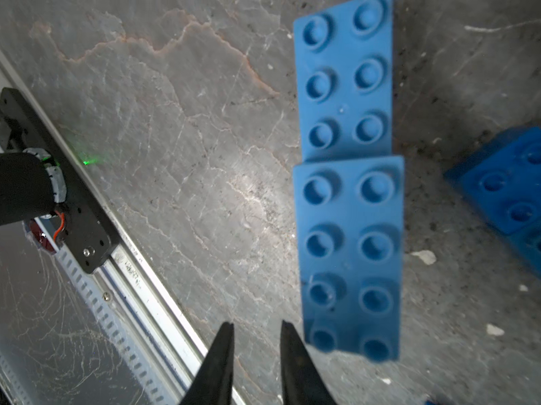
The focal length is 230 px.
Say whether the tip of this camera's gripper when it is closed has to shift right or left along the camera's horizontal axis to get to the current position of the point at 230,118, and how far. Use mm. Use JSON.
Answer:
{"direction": "left", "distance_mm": 25}

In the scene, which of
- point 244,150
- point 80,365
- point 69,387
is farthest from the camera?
point 69,387

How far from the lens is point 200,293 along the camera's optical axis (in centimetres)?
20.4

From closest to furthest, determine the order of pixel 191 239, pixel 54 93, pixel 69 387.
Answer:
1. pixel 191 239
2. pixel 54 93
3. pixel 69 387

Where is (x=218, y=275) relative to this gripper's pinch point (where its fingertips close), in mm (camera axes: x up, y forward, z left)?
(-8, 98, 42)

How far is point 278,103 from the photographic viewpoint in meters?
0.146

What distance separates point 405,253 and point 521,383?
9.0 centimetres

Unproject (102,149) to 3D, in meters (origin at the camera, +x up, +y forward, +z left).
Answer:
(0.047, 0.209, 0.159)

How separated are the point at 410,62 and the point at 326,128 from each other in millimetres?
80

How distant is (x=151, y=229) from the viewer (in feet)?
0.686

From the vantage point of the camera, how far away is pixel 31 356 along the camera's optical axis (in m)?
0.359

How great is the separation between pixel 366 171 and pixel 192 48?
154 millimetres

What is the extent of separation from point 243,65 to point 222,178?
0.073 meters

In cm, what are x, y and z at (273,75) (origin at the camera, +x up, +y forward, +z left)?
(7.5, 14.4, -0.2)

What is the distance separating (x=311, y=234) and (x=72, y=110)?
0.265 m

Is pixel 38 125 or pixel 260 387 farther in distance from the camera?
pixel 38 125

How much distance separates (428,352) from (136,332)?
0.270m

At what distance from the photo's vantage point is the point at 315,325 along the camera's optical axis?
0.079 metres

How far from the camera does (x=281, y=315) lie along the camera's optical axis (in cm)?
18.0

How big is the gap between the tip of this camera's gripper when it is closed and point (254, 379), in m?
0.147

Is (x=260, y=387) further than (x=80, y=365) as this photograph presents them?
No

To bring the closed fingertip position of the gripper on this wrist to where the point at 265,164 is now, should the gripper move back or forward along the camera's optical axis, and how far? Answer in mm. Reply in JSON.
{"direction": "forward", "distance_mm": 63}

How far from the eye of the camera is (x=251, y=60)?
0.480 ft

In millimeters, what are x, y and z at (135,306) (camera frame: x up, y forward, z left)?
(-106, 241, 147)

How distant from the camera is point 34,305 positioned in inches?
12.55

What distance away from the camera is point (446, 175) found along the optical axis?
123 millimetres
